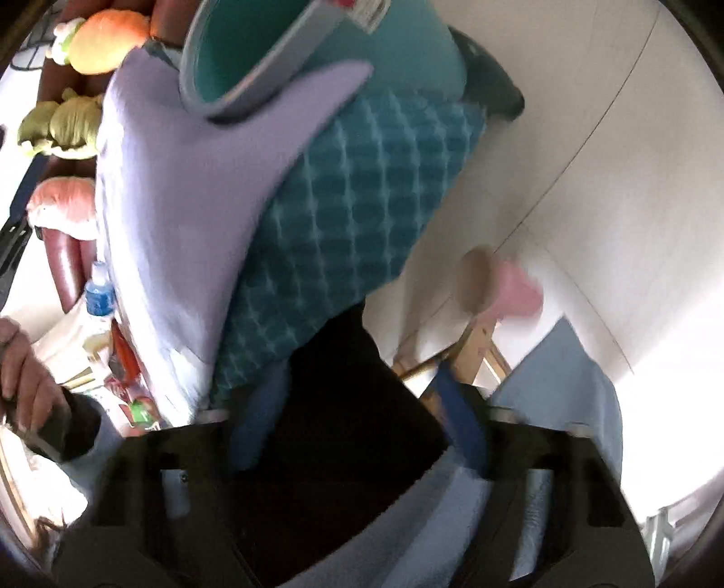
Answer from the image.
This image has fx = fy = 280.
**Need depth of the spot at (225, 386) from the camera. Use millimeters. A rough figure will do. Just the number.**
134

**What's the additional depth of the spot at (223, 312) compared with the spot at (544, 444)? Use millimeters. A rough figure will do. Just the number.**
44

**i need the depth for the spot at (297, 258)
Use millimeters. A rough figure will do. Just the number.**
100

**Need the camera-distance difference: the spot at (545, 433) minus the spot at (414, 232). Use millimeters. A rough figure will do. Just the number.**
-35

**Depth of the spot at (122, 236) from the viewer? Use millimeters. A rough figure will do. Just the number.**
155

